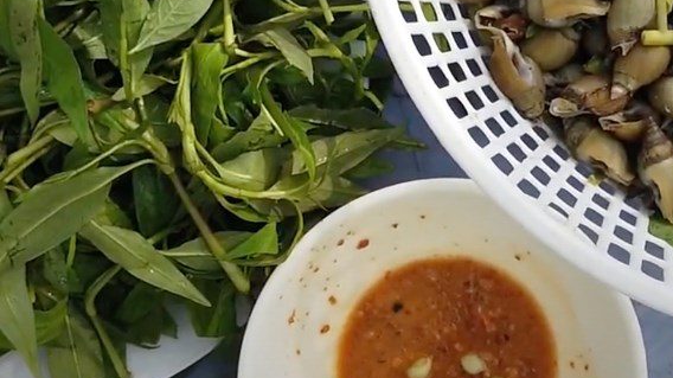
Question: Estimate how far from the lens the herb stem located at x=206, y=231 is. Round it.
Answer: ~49 cm

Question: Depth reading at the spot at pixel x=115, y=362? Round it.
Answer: ~50 cm

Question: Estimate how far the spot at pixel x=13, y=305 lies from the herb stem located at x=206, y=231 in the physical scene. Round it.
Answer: ~6 cm

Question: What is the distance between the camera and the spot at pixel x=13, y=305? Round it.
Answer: ~46 cm

